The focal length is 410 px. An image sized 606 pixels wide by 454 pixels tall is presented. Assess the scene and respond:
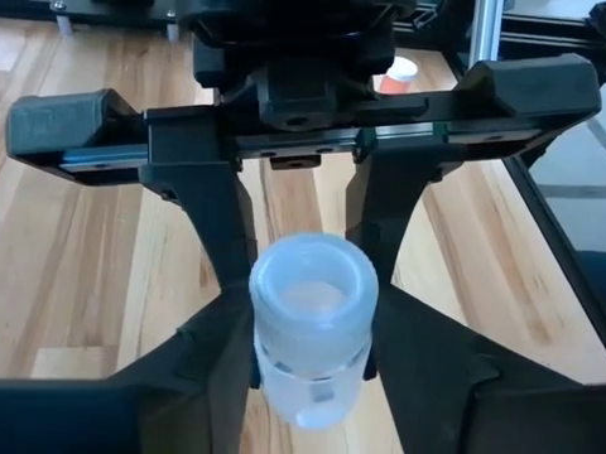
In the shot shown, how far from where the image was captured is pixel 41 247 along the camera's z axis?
0.868 feet

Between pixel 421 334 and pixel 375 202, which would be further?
pixel 375 202

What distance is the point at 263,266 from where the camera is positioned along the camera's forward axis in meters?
0.102

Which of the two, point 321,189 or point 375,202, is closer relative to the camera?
point 375,202

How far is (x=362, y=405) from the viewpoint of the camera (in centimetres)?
24.1

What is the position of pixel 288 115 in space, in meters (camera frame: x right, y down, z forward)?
(-0.005, -0.036, 0.131)

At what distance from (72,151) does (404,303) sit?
11.7 centimetres

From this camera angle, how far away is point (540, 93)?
0.139 meters

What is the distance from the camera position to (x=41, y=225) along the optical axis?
274 mm

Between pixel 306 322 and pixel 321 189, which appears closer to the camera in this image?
pixel 306 322

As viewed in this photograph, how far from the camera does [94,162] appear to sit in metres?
0.138

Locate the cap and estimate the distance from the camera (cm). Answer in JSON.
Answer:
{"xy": [312, 394], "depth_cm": 11.5}

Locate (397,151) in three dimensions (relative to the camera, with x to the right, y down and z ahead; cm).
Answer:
(3.3, -2.6, 14.5)

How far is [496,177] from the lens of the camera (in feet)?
1.262

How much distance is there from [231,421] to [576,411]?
54 mm

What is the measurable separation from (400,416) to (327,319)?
0.082 ft

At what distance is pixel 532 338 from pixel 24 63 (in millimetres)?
490

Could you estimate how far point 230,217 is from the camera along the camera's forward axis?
147 millimetres
